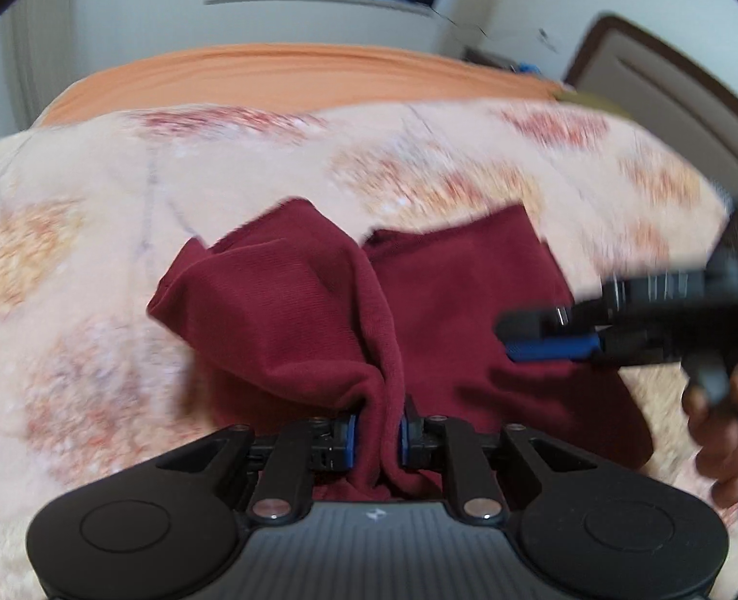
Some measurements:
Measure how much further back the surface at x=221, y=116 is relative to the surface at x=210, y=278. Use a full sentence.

The range offset of the surface at x=221, y=116 beyond the surface at x=210, y=278 is 199 mm.

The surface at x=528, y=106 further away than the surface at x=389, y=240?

Yes

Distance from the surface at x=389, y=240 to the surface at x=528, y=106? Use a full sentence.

The surface at x=528, y=106 and the surface at x=389, y=240 are 535 mm apart.

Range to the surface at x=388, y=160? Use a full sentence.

The photo places the surface at x=388, y=160 at a depth of 361 mm.

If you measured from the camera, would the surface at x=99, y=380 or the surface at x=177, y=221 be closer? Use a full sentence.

Weighing the surface at x=99, y=380 against the surface at x=177, y=221 for camera distance, the nearer is the surface at x=99, y=380.

